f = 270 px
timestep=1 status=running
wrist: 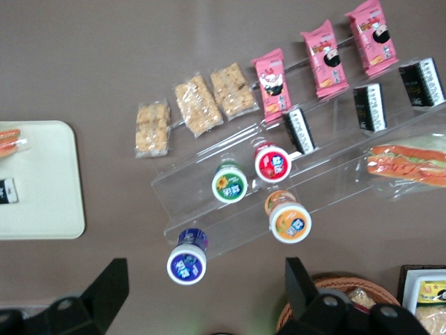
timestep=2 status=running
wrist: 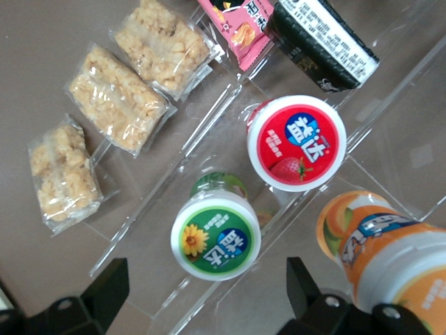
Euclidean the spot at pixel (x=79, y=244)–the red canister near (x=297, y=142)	33 centimetres
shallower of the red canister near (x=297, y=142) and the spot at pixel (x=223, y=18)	The red canister near (x=297, y=142)
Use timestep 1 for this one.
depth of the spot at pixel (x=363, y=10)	48 centimetres
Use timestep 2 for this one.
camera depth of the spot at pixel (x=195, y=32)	25 centimetres
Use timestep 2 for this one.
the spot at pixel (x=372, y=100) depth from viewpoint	31 centimetres
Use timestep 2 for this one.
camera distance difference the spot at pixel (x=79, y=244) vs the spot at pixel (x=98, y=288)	24 centimetres
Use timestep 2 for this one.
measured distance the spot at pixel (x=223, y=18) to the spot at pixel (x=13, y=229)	36 centimetres
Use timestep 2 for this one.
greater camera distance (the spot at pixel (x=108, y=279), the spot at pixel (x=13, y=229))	The spot at pixel (x=13, y=229)
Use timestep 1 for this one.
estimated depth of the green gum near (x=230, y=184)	42 centimetres
